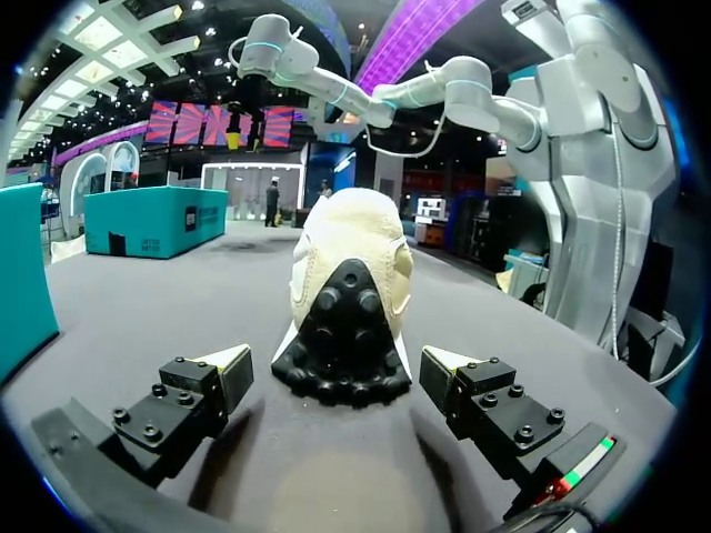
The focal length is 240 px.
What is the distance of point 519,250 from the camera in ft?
3.729

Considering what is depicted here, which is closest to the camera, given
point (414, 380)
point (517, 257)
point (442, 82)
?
point (414, 380)

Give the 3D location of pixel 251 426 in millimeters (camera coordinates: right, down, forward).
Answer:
(-51, 86, 96)

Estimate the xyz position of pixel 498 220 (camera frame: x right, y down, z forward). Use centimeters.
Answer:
(287.7, -87.2, 378.9)

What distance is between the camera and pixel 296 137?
5234 mm

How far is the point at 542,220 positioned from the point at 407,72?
4485mm

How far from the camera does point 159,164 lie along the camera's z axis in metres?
3.852

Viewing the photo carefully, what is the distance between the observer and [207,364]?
67 mm

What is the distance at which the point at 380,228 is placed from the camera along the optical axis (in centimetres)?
11.8

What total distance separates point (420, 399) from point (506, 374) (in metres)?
0.084

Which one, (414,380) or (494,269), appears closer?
(414,380)

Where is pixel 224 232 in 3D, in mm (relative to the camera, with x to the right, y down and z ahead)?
(-429, -116, 737)

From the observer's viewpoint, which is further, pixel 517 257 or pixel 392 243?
pixel 517 257

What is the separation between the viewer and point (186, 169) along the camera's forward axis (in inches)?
170.10

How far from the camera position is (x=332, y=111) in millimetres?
4814

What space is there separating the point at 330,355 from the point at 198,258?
40.6 centimetres

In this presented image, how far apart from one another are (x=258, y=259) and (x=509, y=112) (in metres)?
0.694

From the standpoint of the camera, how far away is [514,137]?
44.7 centimetres

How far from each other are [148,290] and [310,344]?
26.3cm

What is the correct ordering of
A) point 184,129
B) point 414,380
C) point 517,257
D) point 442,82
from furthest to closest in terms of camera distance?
point 184,129 > point 517,257 > point 442,82 > point 414,380

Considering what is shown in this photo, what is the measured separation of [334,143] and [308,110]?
122.7 cm

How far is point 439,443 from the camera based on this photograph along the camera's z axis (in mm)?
93

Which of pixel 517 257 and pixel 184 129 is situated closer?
pixel 517 257
